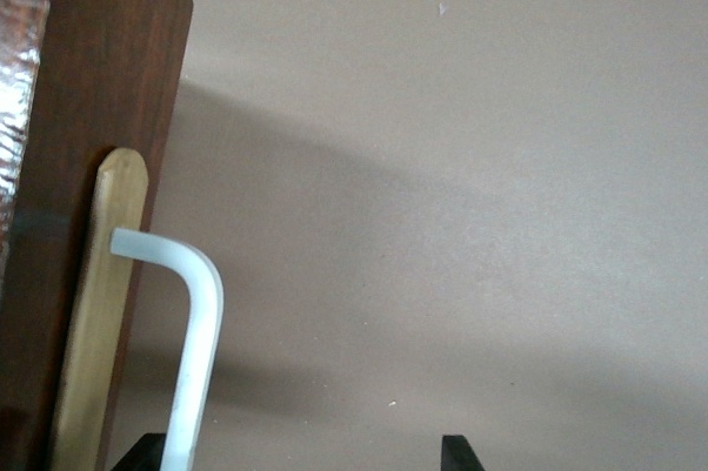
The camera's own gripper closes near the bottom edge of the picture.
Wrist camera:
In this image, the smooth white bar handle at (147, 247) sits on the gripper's left.
